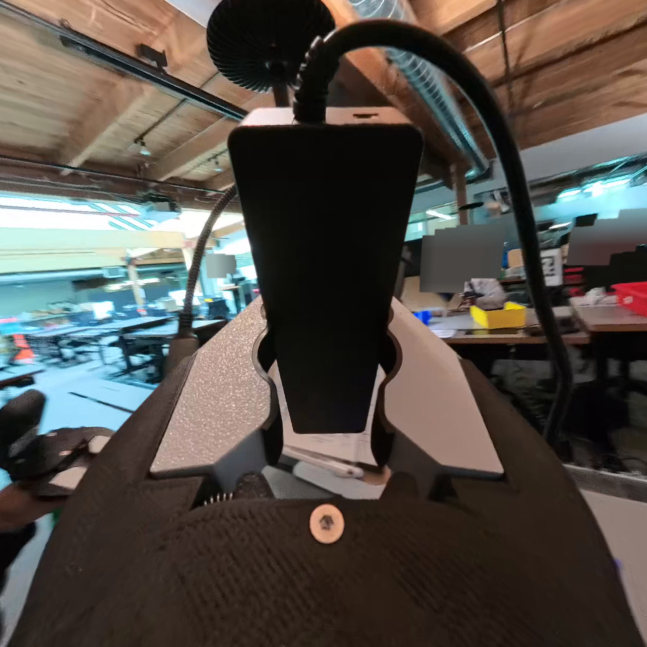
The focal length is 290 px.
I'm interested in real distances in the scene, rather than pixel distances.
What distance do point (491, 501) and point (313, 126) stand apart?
0.285 feet

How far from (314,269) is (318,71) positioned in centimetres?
4.9

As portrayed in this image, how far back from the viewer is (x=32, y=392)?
13.62 inches

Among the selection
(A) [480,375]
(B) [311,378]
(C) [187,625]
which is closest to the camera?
(C) [187,625]

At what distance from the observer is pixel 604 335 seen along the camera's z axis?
138.3 centimetres

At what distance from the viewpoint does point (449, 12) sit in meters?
2.378

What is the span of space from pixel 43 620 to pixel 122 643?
1.5 cm

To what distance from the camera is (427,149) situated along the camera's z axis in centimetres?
452.8

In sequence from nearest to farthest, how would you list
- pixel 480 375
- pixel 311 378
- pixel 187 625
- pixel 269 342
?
pixel 187 625
pixel 480 375
pixel 269 342
pixel 311 378

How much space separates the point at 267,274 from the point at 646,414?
2.705 m

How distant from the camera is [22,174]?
413.9 centimetres

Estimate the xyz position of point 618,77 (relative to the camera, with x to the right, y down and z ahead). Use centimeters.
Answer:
(432.4, -360.6, 420.4)

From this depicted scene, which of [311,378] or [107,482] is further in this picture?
[311,378]

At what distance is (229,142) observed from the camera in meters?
0.068

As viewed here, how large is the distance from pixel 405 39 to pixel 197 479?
4.07 inches

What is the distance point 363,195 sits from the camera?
0.254 feet

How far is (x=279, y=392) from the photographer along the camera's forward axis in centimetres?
60.8

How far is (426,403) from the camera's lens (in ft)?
0.249

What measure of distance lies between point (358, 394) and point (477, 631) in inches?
3.80

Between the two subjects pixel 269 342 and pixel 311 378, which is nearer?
pixel 269 342

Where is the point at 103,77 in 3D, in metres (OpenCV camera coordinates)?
(-2.261, -2.529, 3.006)

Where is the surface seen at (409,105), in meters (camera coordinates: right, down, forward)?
(0.995, -2.537, 3.359)
